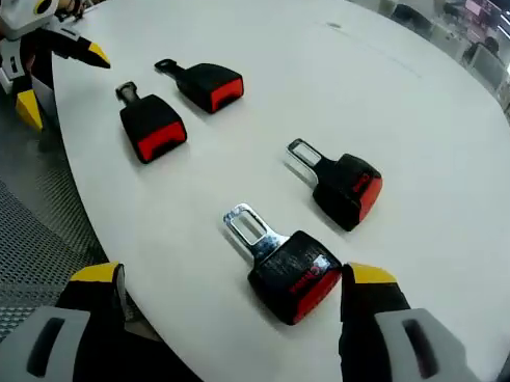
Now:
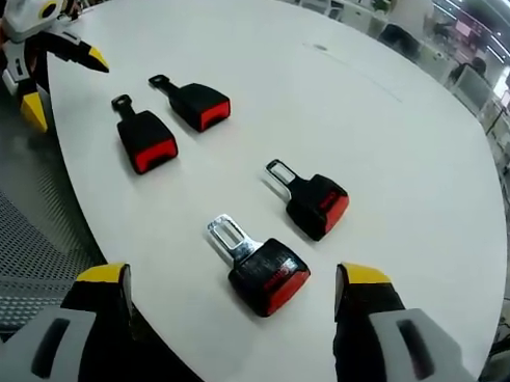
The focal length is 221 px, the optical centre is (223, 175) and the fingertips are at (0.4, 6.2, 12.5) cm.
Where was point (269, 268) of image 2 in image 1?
[297, 267]
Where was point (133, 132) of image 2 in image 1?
[137, 118]
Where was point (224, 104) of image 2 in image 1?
[237, 81]
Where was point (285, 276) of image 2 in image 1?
[315, 277]
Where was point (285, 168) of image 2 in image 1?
[309, 148]
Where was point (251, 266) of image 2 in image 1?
[275, 265]
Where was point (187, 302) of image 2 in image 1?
[202, 307]
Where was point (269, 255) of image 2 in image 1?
[296, 252]
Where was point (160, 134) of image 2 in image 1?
[166, 118]
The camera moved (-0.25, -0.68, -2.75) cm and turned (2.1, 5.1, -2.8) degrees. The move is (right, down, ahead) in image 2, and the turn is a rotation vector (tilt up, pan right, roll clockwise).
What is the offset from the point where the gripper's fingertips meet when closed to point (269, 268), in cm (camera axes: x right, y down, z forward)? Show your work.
In image 1: (297, 267)
Lens distortion: too large to triangulate
Depth by eye ~ 15.0 cm
Right of the camera ~ 3.4 cm
Down from the camera ~ 6.8 cm
From the fingertips = (right, down, depth) - fingertips = (3.4, 6.8, 15.0) - (0.4, 6.2, 12.5) = (3.0, 0.6, 2.5) cm
If I closed now, would that point be between the fingertips? no
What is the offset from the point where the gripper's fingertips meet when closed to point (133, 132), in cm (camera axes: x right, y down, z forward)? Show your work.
In image 1: (137, 118)
Lens distortion: small
With the camera's turn undone = (137, 118) rotated by (-2.1, -5.1, 2.8) degrees = (117, 120)
Shift in x = 117 - 133 = -16 px
Pixels from centre = 117 - 223 = -106 px
Depth = (focal length * move right - pixels from centre * move ahead) / shift = (221 * (-0.25) - (-106) * (-2.75)) / (-16) = (-55.25 - 291.5) / (-16) = -346.75 / (-16) = 21.7 cm
Right of the camera ~ -9.6 cm
Down from the camera ~ -4.6 cm
From the fingertips = (right, down, depth) - fingertips = (-9.6, -4.6, 21.7) - (0.4, 6.2, 12.5) = (-10.0, -10.8, 9.2) cm
If I closed now, would that point be between the fingertips? no
